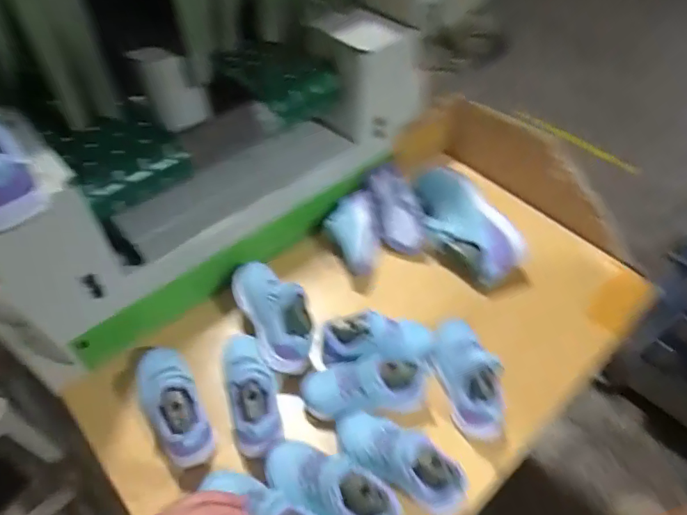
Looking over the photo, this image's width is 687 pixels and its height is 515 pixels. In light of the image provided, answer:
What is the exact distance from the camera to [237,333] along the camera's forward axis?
71.1 centimetres

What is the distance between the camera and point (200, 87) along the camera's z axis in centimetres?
71.9

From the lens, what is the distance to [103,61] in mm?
656

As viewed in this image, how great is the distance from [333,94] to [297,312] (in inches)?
13.75

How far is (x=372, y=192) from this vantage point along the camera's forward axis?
846 mm

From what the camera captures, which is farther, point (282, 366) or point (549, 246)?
point (549, 246)

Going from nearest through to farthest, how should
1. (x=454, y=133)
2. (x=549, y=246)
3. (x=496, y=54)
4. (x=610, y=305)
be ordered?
(x=610, y=305), (x=549, y=246), (x=454, y=133), (x=496, y=54)

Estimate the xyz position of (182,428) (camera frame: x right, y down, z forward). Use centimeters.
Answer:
(-19.0, 20.1, 57.3)

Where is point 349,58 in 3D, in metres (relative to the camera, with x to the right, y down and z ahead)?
(0.009, -0.294, 0.720)

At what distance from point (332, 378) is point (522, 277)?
36.0 cm

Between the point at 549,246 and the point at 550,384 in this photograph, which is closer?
the point at 550,384

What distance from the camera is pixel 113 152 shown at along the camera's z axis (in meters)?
0.622

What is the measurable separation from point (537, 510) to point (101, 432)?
104.2 centimetres

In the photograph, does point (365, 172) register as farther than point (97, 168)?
Yes

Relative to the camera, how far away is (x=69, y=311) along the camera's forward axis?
56.7 centimetres

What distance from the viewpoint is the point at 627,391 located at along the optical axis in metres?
1.322

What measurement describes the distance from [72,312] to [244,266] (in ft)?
0.795

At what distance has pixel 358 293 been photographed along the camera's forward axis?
795 millimetres

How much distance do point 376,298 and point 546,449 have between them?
0.885m

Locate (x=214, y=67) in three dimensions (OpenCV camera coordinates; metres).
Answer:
(-0.199, -0.292, 0.748)

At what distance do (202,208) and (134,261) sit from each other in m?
0.119

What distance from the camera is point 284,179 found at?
77.6cm

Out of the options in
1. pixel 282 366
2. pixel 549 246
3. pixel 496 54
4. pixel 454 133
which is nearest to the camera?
pixel 282 366
